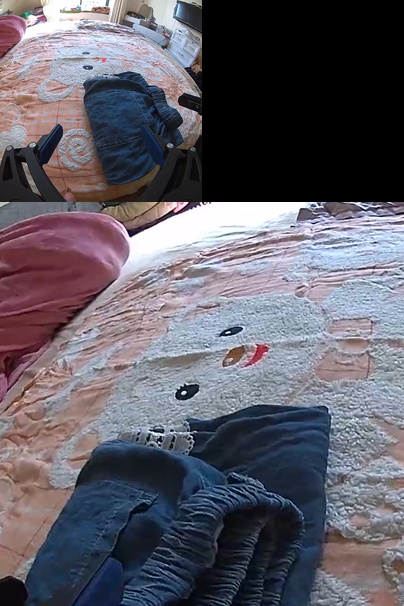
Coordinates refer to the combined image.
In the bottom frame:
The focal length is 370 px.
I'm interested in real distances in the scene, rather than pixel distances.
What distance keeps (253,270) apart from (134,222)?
72.36 inches

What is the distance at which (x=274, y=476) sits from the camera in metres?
0.207

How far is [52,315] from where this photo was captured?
87.9 cm

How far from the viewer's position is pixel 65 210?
1.897 metres

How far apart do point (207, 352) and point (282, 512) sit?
0.270 m

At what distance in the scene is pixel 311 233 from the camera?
66.9cm

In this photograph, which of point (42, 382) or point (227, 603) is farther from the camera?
point (42, 382)

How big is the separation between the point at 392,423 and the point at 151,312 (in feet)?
1.626

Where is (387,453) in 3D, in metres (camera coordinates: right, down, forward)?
(0.117, 0.029, 0.209)

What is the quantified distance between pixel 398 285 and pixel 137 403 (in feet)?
1.077

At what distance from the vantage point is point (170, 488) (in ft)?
0.657

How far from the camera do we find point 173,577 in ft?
0.455

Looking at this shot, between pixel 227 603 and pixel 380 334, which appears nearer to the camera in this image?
pixel 227 603

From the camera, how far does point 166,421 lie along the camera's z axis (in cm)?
34.1

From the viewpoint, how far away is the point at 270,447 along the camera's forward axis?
220mm

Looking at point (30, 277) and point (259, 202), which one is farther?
point (259, 202)

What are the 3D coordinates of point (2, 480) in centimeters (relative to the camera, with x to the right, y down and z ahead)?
(-25.2, 8.3, 40.1)

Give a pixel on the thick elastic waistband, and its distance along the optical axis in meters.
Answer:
[224, 555], 0.148 meters
